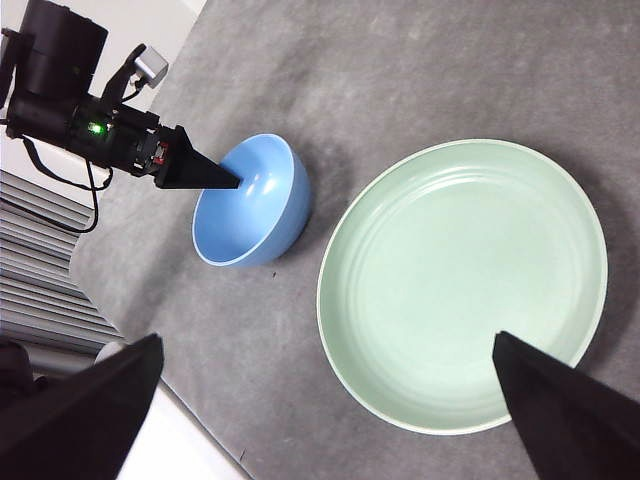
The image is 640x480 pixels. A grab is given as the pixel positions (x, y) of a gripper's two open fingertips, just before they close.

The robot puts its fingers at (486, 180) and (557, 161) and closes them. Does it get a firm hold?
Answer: No

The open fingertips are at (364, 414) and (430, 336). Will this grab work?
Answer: Yes

